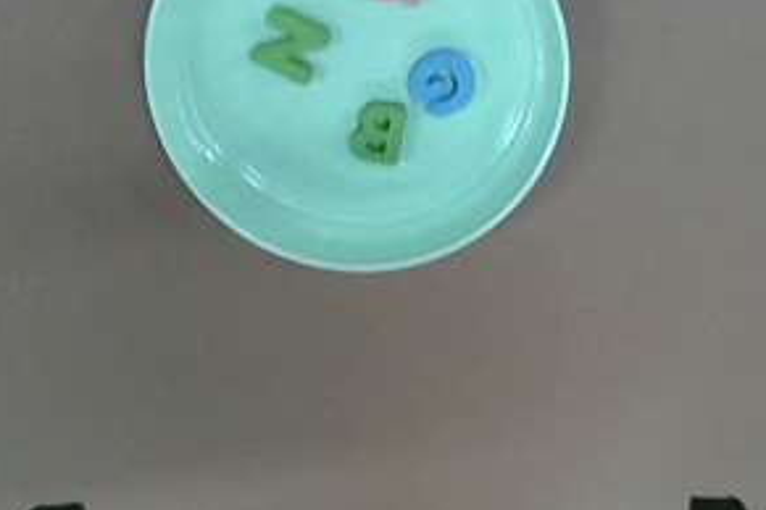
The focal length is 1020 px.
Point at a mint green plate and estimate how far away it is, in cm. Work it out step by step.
Location: (335, 182)
Edge pixels: (146, 64), (567, 64)
Apparent size = 567 - 146 = 421 px
Physical size: about 19.6 cm
Depth = focal length * physical size / apparent size = 1020 * 19.6 / 421 = 47.5 cm
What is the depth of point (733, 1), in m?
0.49
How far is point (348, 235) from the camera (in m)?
0.51
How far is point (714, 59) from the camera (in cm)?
50.1
